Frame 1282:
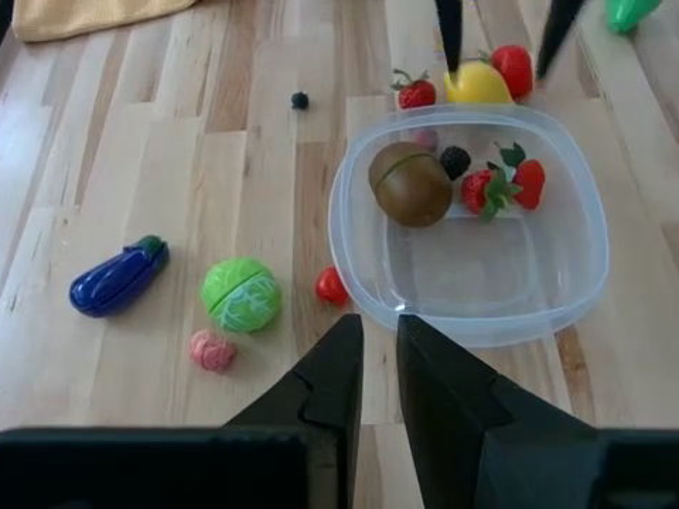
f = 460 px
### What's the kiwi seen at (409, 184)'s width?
Around 0.053 m, I'd say.

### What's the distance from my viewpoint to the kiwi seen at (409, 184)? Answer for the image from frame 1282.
I'd estimate 0.317 m.

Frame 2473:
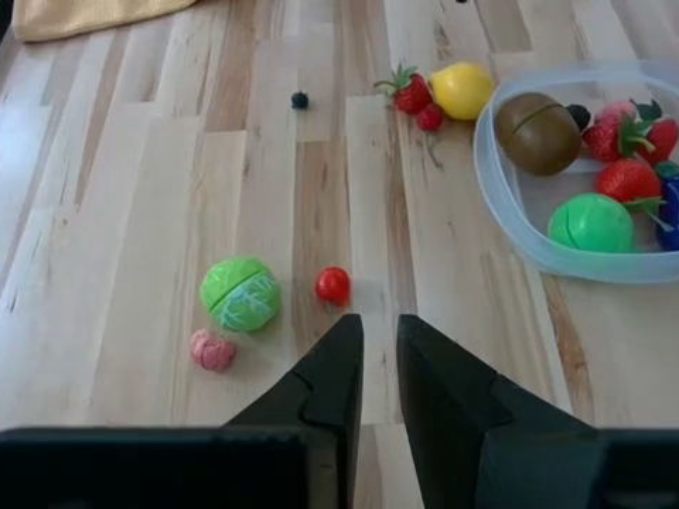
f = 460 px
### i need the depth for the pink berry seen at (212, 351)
It's about 0.287 m away.

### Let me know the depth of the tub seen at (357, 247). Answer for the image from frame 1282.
Roughly 0.338 m from the viewpoint.

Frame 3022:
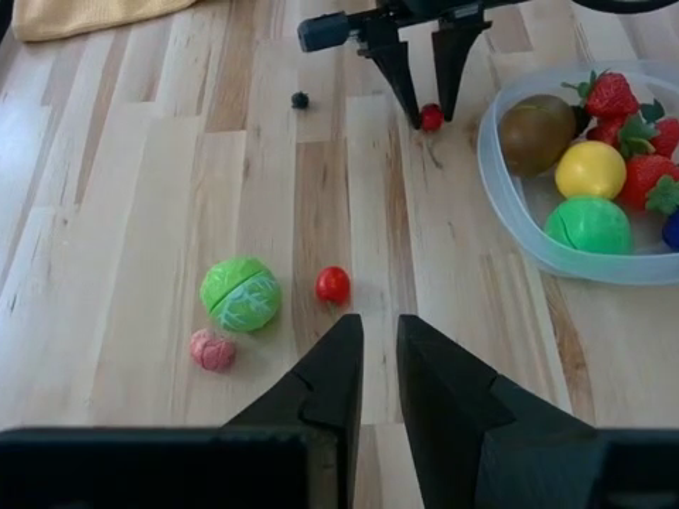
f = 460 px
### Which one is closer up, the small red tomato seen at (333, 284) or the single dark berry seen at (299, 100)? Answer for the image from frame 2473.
The closer one is the small red tomato.

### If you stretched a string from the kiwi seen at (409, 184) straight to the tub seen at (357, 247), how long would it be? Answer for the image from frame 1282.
~0.060 m

